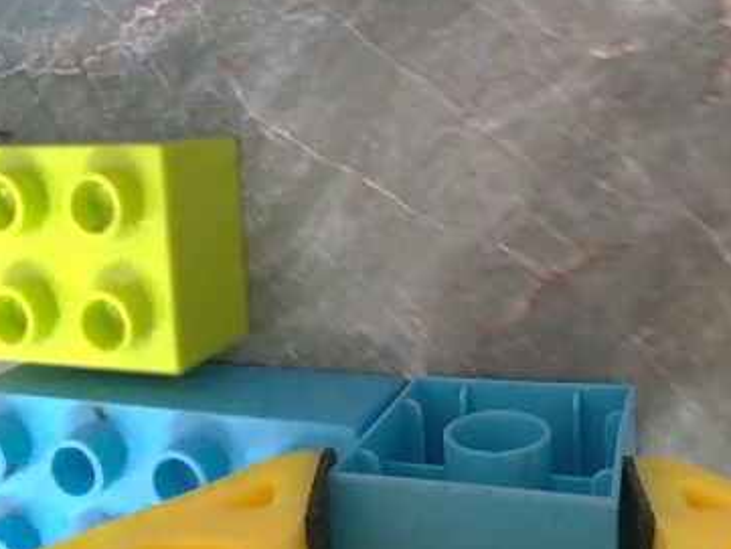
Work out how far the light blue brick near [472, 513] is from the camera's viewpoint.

around 8.2 cm

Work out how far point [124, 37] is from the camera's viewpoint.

around 13.0 cm

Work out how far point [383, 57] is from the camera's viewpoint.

around 11.3 cm

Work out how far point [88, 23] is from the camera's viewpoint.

around 13.2 cm

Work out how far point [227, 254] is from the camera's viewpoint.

around 12.5 cm

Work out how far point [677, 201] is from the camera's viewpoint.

around 10.1 cm

